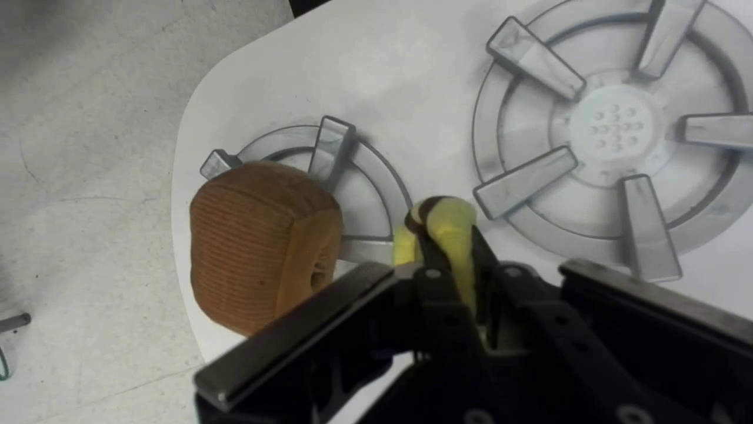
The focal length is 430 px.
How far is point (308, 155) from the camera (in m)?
0.258
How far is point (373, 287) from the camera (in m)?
0.118
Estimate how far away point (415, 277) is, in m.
0.129
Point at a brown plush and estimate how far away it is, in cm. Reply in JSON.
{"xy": [264, 247], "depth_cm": 17.6}
